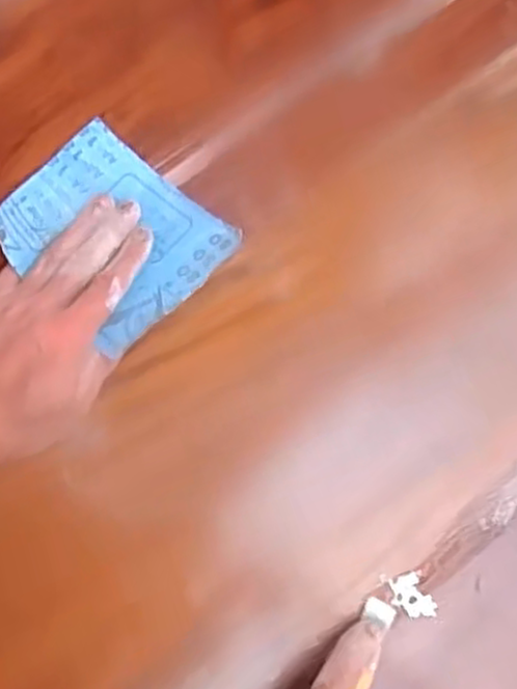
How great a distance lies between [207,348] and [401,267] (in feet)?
0.45

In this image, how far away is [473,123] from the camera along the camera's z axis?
0.53 m

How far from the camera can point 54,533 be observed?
0.46 metres

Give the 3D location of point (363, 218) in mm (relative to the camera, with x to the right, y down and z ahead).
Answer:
(70, -85, 513)

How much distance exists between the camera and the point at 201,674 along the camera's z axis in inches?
16.98

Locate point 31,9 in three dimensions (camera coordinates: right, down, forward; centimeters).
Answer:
(-17.1, -25.2, 55.9)

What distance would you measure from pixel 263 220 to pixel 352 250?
0.205ft

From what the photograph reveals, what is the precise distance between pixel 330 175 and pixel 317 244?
0.05 metres

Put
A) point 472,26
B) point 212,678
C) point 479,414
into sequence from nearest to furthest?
point 212,678 → point 479,414 → point 472,26

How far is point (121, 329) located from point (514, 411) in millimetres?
242

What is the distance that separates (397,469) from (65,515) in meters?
0.20

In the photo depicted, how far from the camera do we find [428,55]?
21.51 inches

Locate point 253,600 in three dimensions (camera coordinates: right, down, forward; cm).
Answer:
(-0.3, 13.9, 44.7)

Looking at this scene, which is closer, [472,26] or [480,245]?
[480,245]

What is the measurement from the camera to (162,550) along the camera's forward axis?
45.9cm

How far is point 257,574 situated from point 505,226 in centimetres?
26.7

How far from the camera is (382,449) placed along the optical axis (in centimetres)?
47.3

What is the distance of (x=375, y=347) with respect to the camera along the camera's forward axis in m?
0.49

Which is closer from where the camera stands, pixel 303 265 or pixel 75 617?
pixel 75 617

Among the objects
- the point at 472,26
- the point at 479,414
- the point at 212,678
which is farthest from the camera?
the point at 472,26

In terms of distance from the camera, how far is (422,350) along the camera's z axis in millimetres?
486

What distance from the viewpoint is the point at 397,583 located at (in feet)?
1.47
